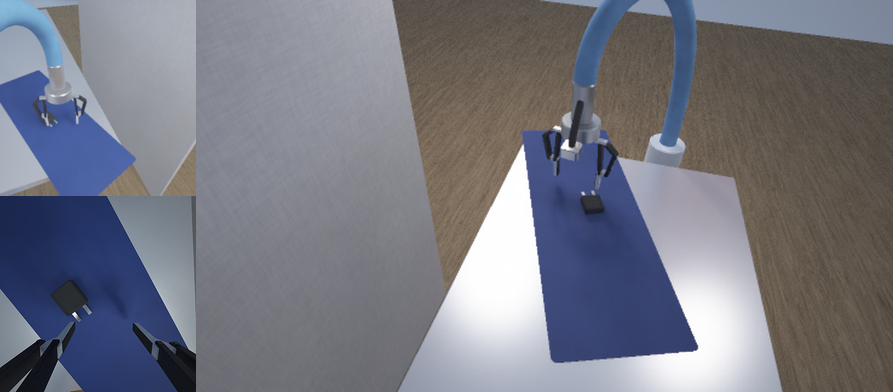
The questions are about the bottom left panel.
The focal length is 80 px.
Operator: The spot at pixel column 129, row 355 is further than the plug near column 70, row 299 by how much (meters)? No need to be exact.
Robot: 0.03 m
Operator: The spot at pixel column 51, row 391 is further than the spot at pixel column 162, row 316 by how much?
A) 0.06 m
B) 0.04 m
C) 0.02 m
Robot: B)
Operator: The spot at pixel column 45, row 328 is further than the spot at pixel column 83, row 202 by how much?
A) 0.01 m
B) 0.02 m
C) 0.03 m
Robot: C)
